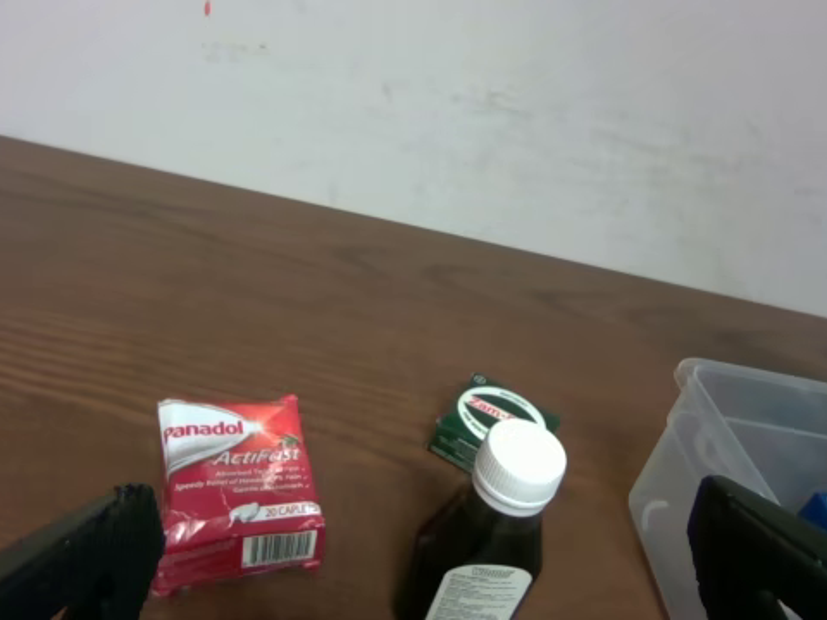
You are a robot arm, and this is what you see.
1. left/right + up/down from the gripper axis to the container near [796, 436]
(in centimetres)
right by 21.7 centimetres, down by 12.9 centimetres
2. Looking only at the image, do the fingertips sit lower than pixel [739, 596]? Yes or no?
no
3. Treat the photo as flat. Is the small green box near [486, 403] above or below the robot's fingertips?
above
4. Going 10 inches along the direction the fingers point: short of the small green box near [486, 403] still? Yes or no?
no
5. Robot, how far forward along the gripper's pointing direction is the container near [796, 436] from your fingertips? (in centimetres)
18.0 centimetres
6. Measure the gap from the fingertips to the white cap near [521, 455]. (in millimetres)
108 millimetres
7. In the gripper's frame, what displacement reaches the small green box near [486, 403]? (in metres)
right by 0.046 metres, down by 0.133 metres, forward by 0.217 metres
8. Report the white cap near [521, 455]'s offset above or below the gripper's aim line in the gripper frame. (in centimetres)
down by 5.8 centimetres
